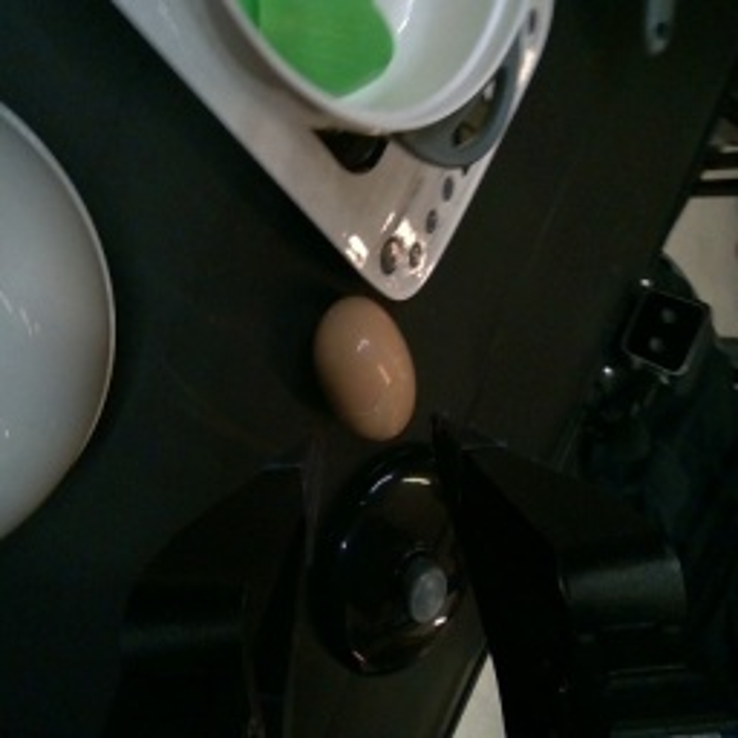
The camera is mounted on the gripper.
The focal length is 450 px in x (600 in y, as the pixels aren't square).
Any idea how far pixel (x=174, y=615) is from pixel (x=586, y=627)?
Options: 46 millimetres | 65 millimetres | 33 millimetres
65 millimetres
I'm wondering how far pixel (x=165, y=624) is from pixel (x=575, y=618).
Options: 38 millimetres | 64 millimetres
64 millimetres
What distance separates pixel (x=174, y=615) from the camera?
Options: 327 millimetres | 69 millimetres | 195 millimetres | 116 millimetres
69 millimetres
